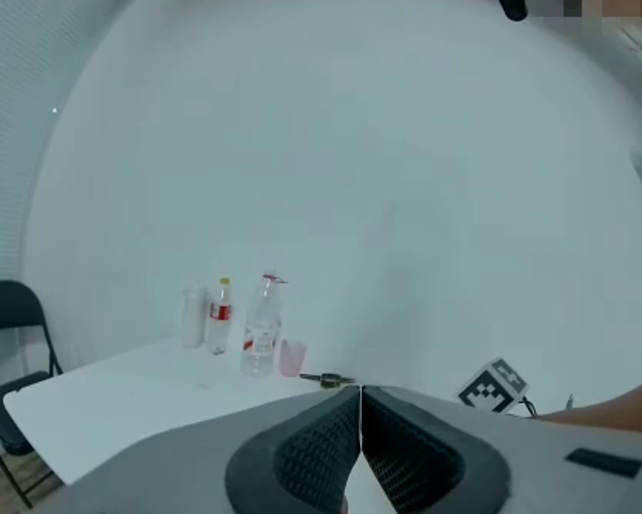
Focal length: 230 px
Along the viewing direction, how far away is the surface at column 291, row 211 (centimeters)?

73 cm

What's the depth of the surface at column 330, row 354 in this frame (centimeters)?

70 cm

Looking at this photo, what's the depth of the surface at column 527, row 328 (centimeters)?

60 cm

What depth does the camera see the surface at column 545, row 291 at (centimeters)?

60 cm

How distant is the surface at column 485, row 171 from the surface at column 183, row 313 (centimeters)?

112 cm

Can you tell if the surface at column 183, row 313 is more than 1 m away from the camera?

No

